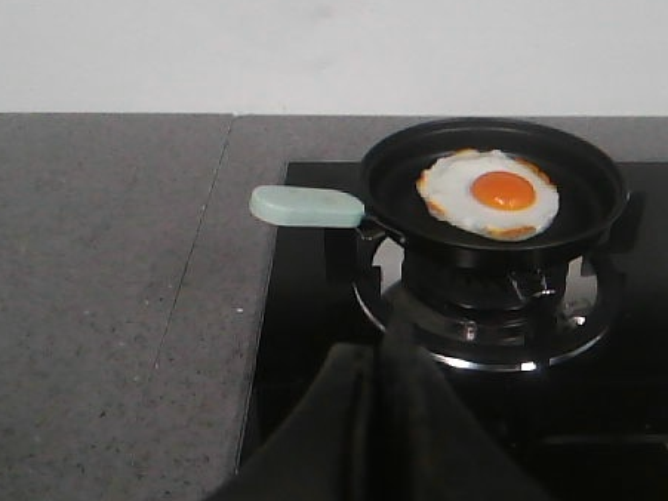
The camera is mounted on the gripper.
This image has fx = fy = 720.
1. Please tell me the depth of the spot at pixel (x=664, y=144) as seen from the camera. Measure in cm. Leave out the unit.
65.3
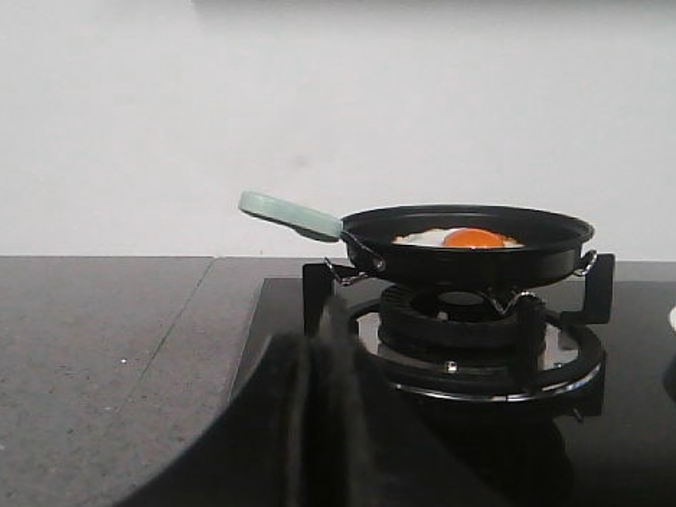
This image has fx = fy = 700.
2. Please tell me the depth of the spot at pixel (x=314, y=476) as seen from the camera. Measure in cm. Leave out the unit.
9.6
